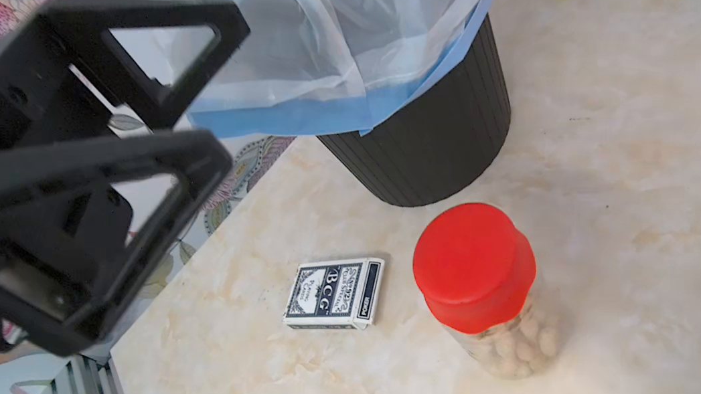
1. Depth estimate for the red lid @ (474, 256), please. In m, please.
0.258
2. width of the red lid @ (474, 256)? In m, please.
0.066
